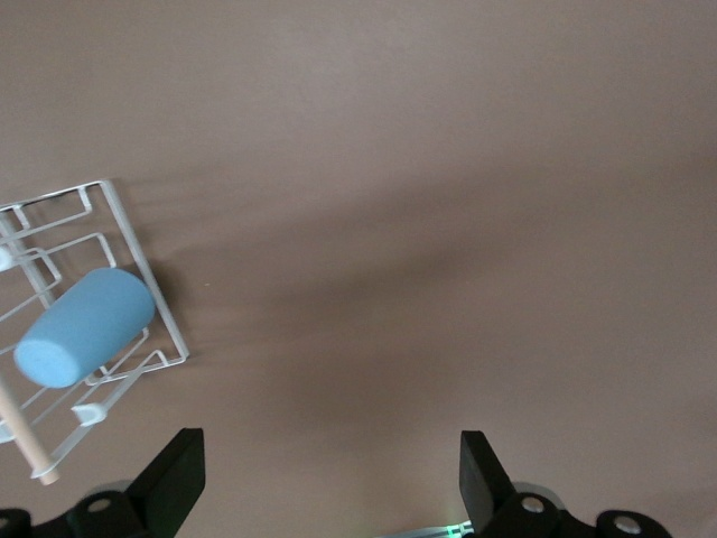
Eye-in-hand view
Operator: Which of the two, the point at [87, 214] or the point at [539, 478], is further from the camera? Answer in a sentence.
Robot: Of the pair the point at [87, 214] and the point at [539, 478], the one farther out is the point at [539, 478].
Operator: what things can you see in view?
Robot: a blue cup, a white wire rack with a wooden rod, and black gripper fingers
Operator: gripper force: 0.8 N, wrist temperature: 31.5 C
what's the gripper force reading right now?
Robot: 0.8 N
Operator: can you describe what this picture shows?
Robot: a robot gripper's black fingers are over a plain brownish surface, with a light blue cup lying in a white wire rack off to the left.
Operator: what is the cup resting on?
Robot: the cup is resting on a white wire rack.
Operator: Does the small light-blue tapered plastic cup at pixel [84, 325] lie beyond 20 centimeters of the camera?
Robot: Yes.
